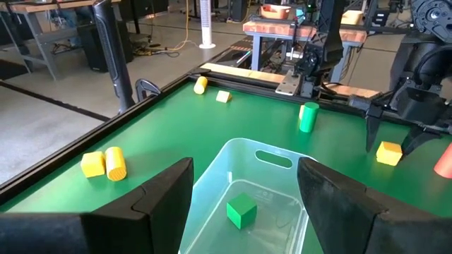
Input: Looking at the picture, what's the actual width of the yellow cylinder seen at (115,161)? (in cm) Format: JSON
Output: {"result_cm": 2.9}
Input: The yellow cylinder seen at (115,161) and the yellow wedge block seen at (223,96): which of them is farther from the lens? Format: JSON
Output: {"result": "yellow wedge block"}
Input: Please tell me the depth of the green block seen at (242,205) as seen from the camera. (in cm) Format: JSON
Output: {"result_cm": 30.4}
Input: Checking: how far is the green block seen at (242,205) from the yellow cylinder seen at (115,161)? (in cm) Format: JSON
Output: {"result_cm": 22.8}
